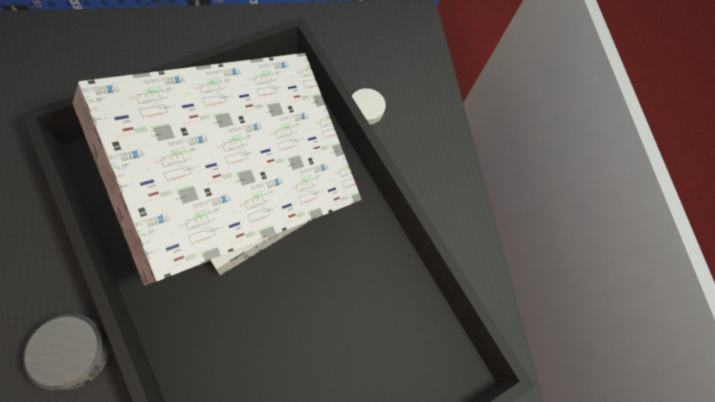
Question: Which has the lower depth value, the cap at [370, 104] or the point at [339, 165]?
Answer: The point at [339, 165] sits closer.

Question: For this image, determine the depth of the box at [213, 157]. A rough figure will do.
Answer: I'd estimate 51 cm.

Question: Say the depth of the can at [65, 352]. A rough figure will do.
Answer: Looks like 55 cm.

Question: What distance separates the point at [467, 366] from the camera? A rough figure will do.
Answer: The depth is 63 cm.

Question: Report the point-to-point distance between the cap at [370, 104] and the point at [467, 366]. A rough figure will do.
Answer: ~41 cm

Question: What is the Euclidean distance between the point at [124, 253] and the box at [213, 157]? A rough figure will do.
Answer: About 23 cm apart.

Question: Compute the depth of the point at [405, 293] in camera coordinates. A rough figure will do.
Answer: Depth: 66 cm.

